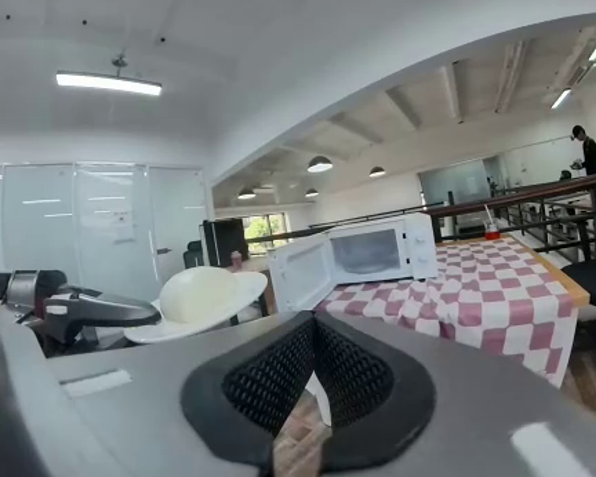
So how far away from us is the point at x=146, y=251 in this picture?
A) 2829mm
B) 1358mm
A) 2829mm
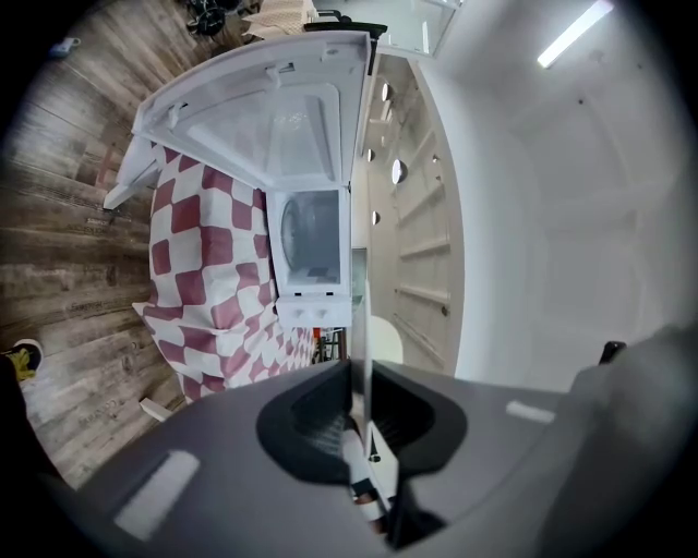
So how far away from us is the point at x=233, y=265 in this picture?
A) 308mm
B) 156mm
A) 308mm
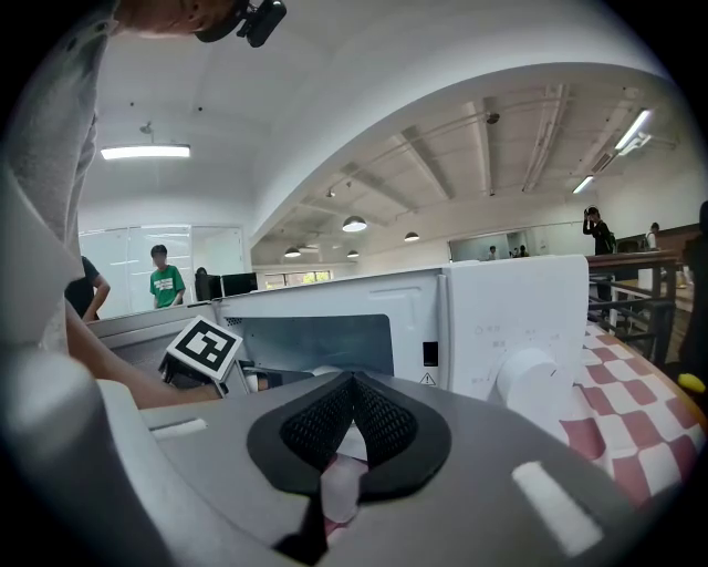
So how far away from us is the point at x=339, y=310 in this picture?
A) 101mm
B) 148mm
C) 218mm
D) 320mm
B) 148mm
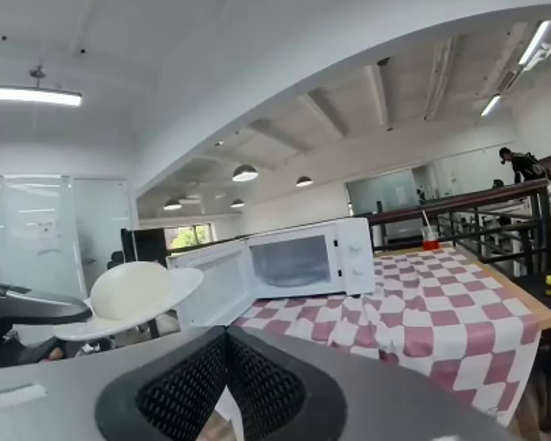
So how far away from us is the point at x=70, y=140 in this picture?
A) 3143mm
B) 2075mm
B) 2075mm
